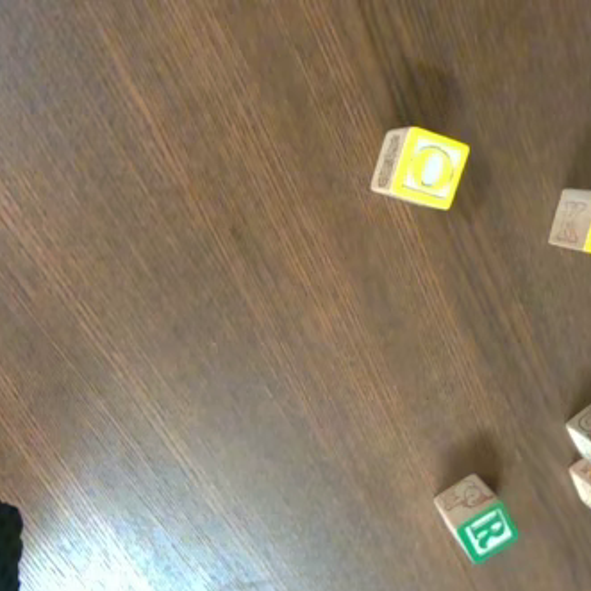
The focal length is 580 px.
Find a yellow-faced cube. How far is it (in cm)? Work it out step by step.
Position in the image: (420, 163)
Edges: (381, 155), (459, 179)
Apparent span = sqrt((459 - 381)^2 + (179 - 155)^2) = 82 px
Physical span ≈ 3.8 cm
Distance = focal length * physical span / apparent span = 580 * 3.8 / 82 = 26.9 cm
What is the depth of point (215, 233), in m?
0.279
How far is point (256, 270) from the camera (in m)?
0.288
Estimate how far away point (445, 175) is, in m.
0.263
